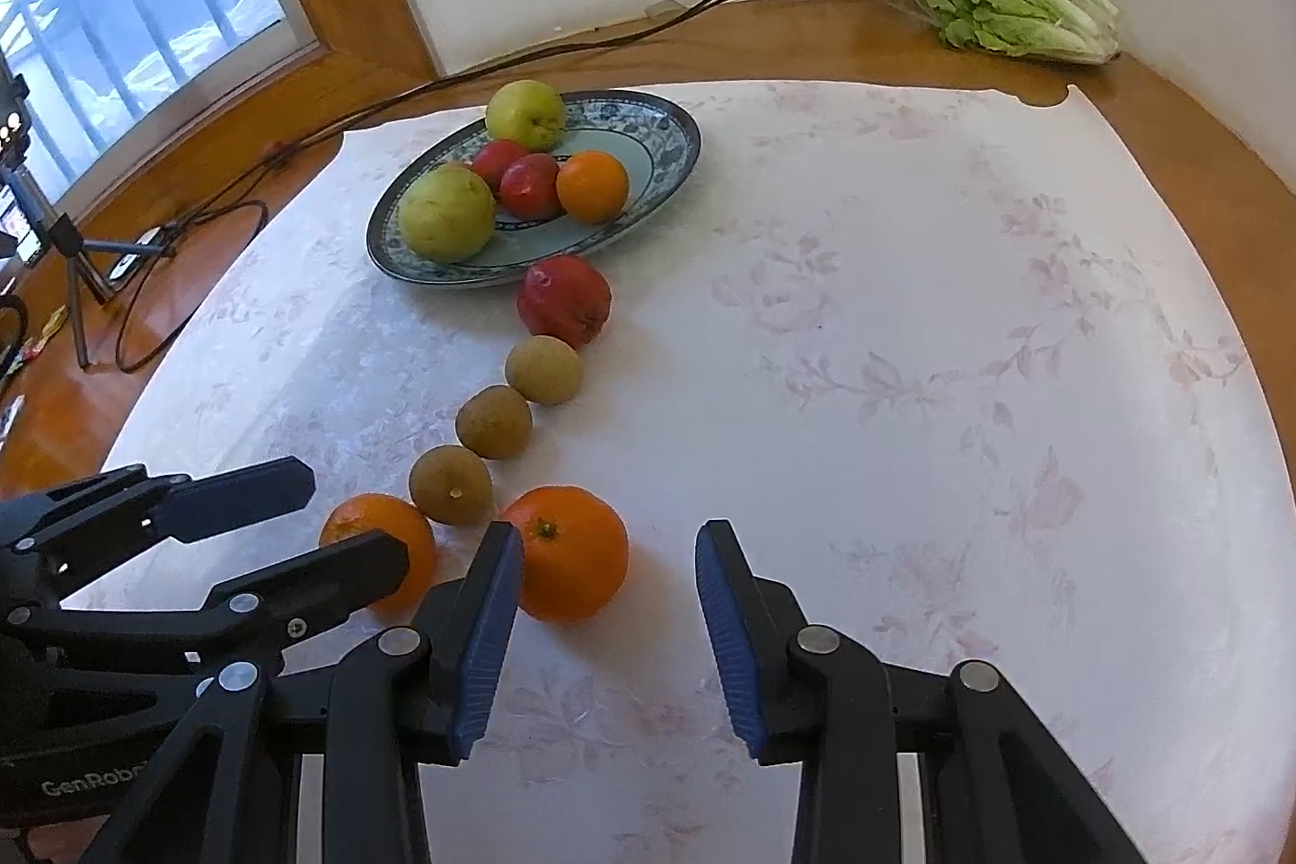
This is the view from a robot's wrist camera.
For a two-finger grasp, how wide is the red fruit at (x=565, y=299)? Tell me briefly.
0.034 m

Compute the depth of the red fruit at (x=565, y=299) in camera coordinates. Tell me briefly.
Approximately 0.186 m.

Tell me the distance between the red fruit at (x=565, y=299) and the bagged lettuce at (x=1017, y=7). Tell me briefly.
roughly 0.464 m

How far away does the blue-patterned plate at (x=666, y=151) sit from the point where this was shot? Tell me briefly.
It's about 0.258 m away.

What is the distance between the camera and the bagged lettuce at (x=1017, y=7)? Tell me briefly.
Looks like 0.283 m.

